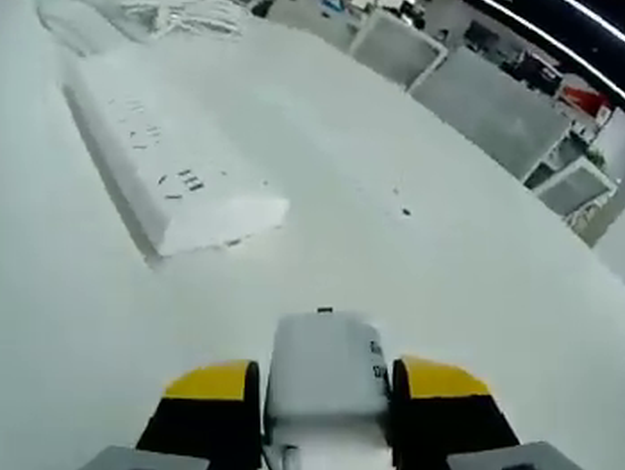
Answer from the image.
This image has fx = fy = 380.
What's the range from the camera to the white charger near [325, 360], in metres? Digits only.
0.112
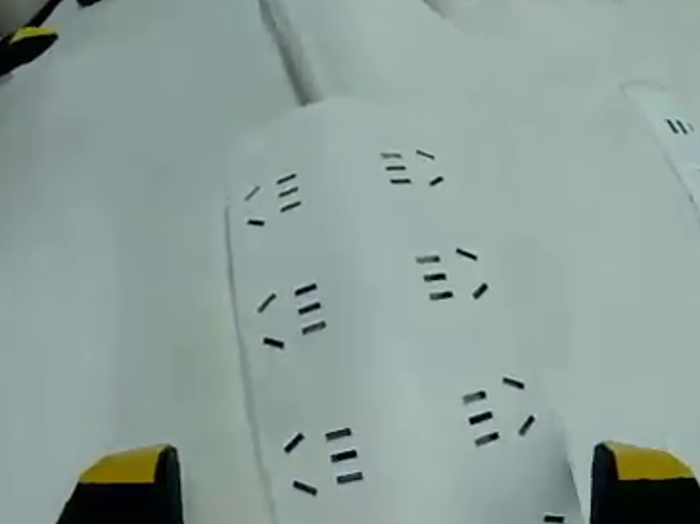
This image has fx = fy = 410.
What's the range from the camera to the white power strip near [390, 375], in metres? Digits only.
0.110
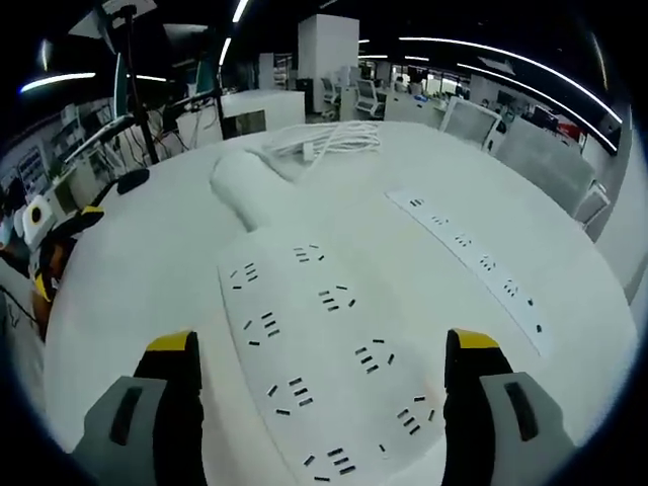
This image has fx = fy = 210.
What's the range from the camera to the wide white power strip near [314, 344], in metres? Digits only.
0.109
